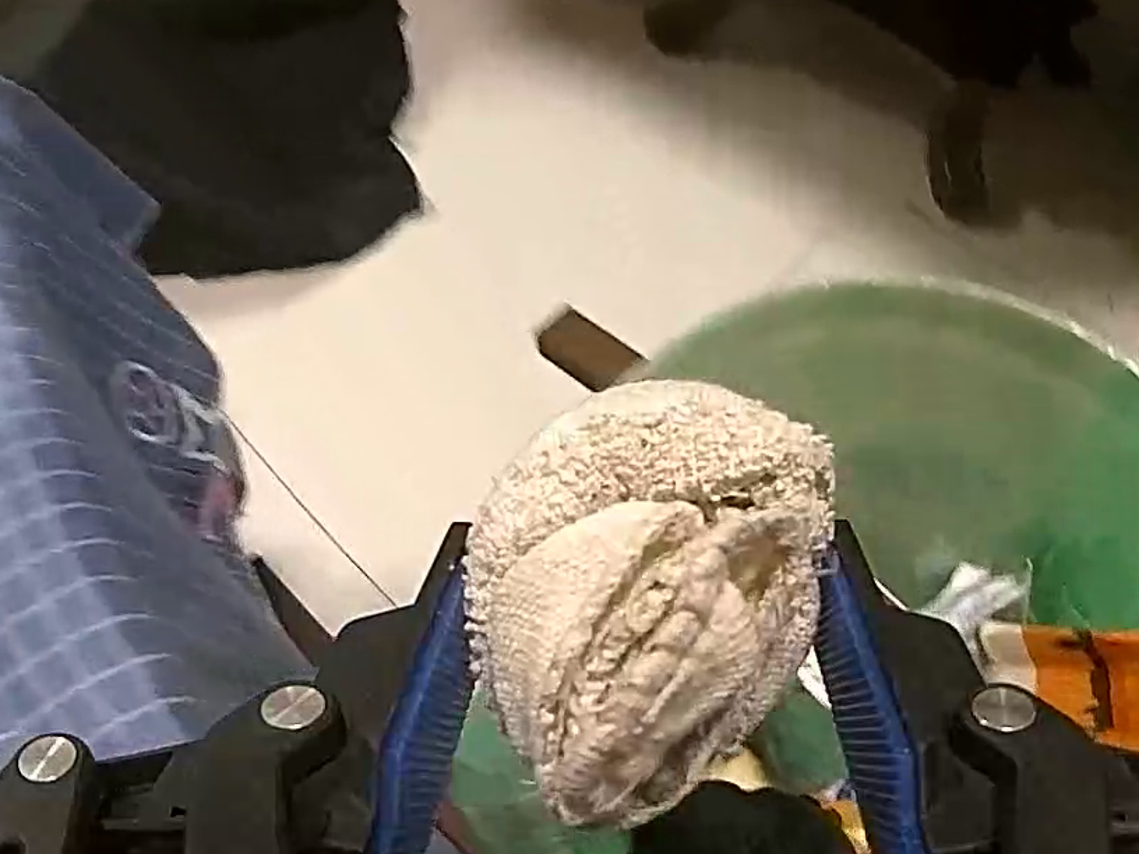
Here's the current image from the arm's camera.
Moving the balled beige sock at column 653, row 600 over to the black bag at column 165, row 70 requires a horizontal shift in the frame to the left.
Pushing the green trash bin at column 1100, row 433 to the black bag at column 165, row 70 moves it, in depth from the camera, farther
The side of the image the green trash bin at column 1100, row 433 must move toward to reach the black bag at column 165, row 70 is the left.
